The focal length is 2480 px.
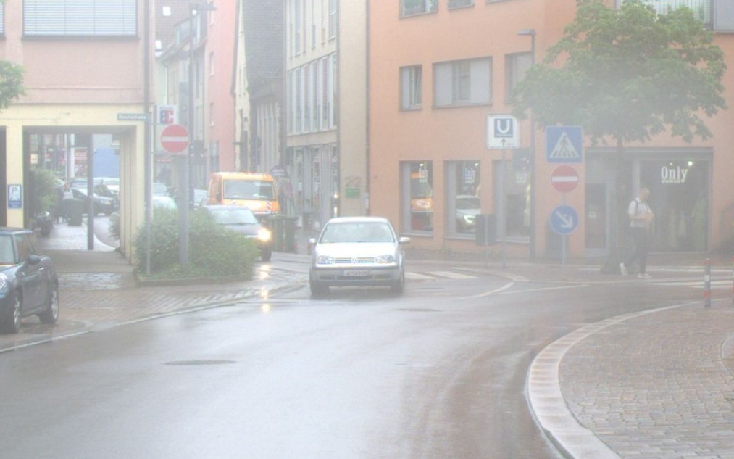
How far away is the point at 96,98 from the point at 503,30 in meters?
20.9

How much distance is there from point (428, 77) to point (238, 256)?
27462mm

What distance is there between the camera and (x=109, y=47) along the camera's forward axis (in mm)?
51641

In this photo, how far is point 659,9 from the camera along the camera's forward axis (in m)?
53.7

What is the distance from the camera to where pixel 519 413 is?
57704mm

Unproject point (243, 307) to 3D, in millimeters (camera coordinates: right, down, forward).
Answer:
(-2488, 1560, 50235)

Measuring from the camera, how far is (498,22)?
232ft

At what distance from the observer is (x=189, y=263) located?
49941mm

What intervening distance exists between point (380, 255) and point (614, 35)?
11354 millimetres

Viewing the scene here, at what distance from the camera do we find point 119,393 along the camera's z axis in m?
22.2

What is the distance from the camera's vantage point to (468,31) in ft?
239

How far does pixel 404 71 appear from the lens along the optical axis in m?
78.3

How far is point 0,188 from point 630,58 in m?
15.8

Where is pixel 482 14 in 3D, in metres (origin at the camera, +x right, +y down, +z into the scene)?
(3.34, -6.14, 71.80)

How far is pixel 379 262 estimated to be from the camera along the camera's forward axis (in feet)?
151

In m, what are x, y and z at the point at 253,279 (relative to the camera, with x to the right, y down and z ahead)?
(-2.28, 1.00, 49.92)
